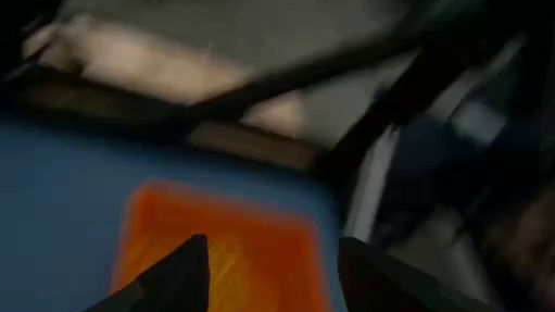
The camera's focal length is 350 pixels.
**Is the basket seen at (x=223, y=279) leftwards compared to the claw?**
Yes

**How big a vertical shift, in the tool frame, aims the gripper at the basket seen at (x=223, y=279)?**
Shift 10.5cm down to line up.

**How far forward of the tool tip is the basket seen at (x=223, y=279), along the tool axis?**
Roughly 14.4cm ahead of the tips.

